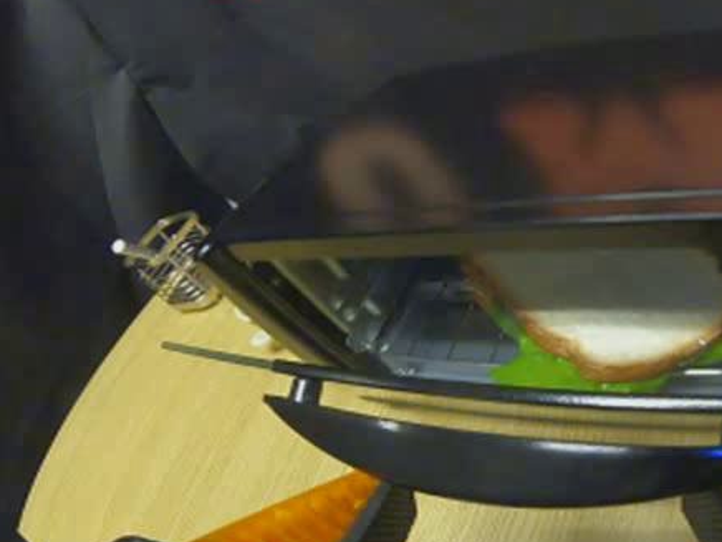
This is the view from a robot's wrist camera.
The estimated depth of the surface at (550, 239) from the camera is 17 cm.
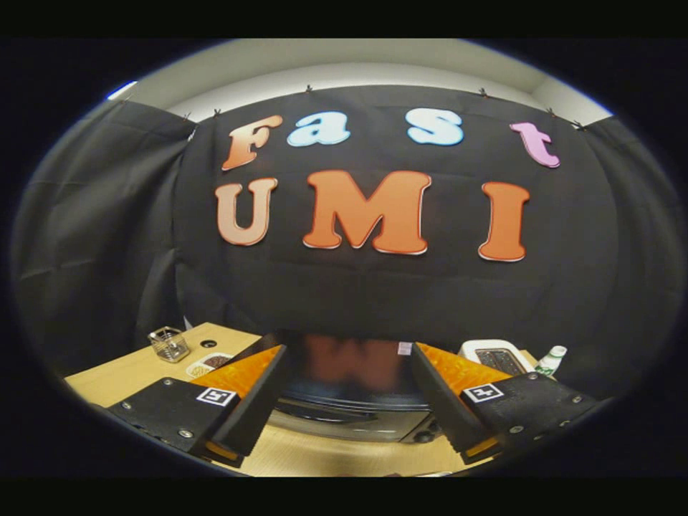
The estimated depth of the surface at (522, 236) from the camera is 56 cm.
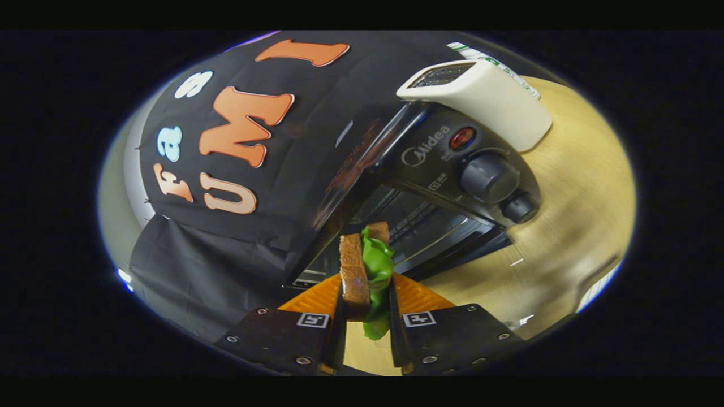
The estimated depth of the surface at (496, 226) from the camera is 15 cm.
